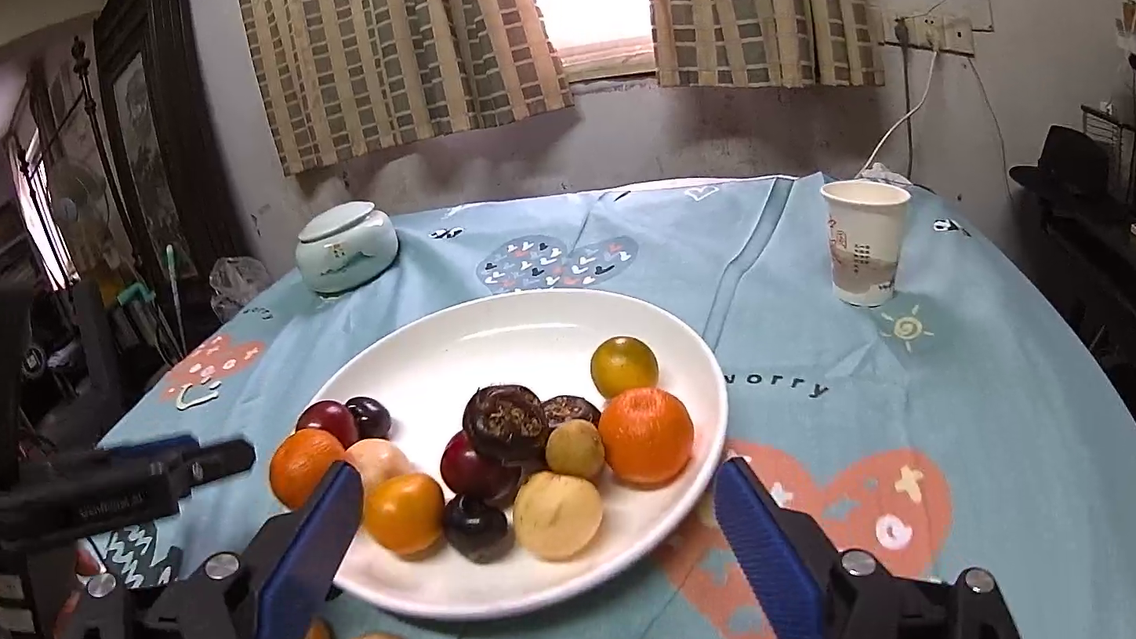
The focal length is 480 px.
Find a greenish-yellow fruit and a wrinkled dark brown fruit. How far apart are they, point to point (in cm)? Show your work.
Greenish-yellow fruit: at (623, 365), depth ≈ 26.3 cm
Wrinkled dark brown fruit: at (506, 422), depth ≈ 21.1 cm
Offset in the image plane ≈ 6.5 cm
Depth offset = 26.3 - 21.1 = 5.2 cm
Total distance = sqrt(offset in the image plane^2 + depth offset^2) = sqrt(6.5^2 + 5.2^2) = 8.3 cm
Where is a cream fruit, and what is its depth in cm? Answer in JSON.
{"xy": [557, 514], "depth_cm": 18.7}
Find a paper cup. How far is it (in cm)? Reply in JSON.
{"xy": [865, 242], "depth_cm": 28.2}
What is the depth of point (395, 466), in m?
0.241
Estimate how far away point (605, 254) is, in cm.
47.4
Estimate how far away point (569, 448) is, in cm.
20.7
